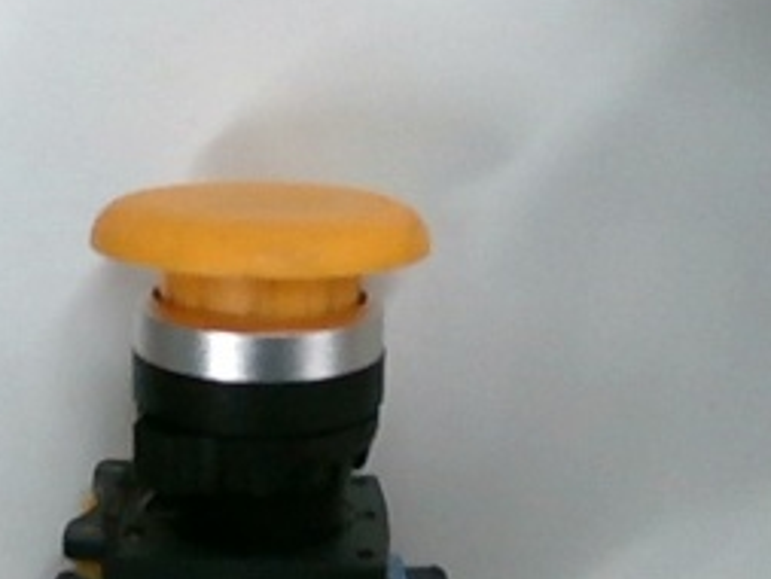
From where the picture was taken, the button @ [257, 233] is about 164mm away.
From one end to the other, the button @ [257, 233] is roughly 45mm.
